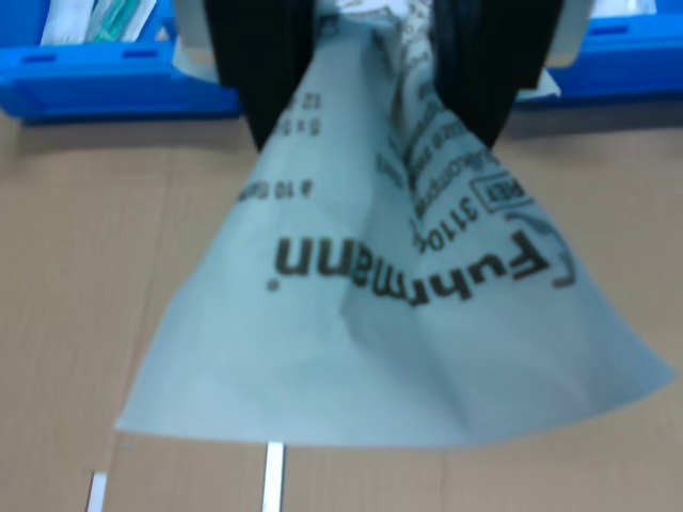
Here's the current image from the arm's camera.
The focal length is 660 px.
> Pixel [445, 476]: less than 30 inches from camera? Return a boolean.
true
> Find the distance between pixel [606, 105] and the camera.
16 inches
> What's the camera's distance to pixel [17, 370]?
14 inches
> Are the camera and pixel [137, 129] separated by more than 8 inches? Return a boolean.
true
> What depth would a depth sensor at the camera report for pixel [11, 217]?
16 inches
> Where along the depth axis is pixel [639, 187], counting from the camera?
14 inches
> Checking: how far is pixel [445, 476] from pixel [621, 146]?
8 inches
